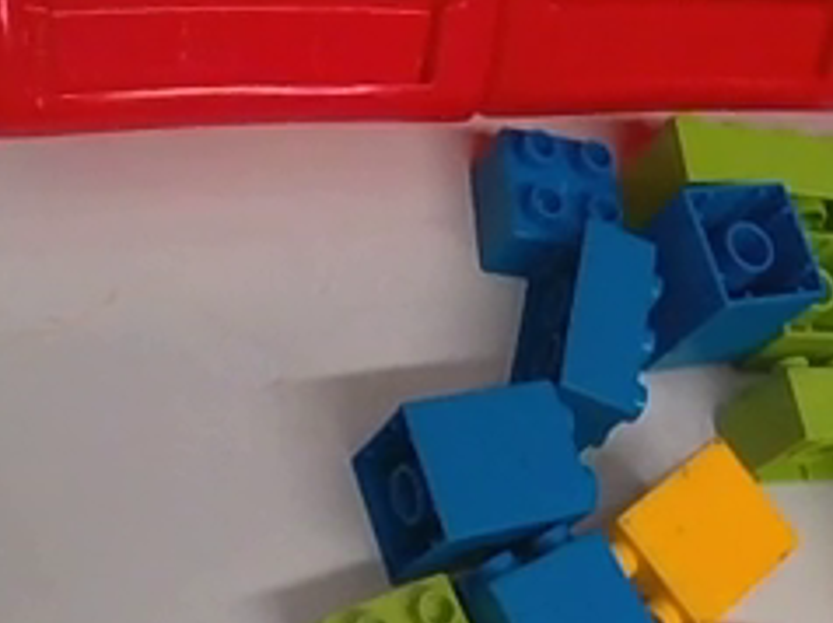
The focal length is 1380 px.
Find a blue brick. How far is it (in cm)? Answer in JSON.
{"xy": [477, 470], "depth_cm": 29.2}
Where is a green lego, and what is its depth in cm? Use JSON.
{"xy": [827, 173], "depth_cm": 36.0}
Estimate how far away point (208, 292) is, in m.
0.32
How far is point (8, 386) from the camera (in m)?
0.29
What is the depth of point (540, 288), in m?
0.34
